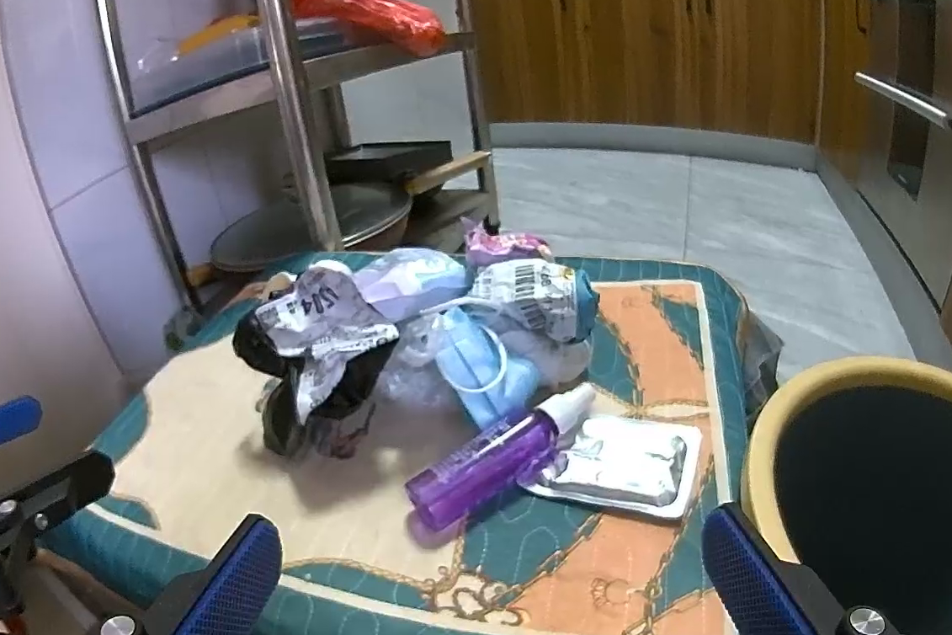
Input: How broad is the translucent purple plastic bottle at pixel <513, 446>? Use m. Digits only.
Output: 0.036
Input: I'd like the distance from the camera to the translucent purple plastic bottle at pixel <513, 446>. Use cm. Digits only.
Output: 28.5
